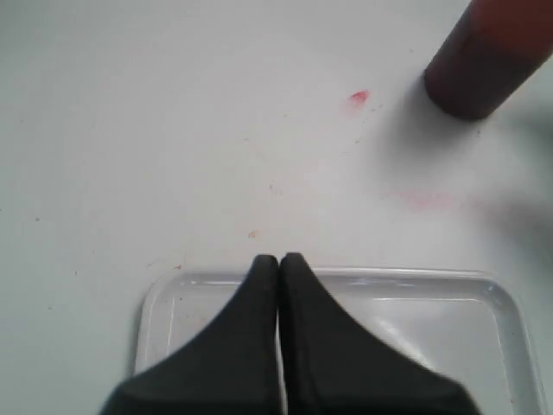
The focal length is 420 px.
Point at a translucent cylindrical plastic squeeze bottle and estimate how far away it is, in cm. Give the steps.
Location: (484, 61)
Edges: (455, 26), (529, 77)
Apparent span = √((529 - 455)² + (77 - 26)²) = 90 px
True span ≈ 6.6 cm
Depth = focal length · true span / apparent span = 420 · 6.6 / 90 = 30.8 cm
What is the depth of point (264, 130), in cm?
34.9
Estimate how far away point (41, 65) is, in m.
0.349
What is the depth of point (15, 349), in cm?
26.5
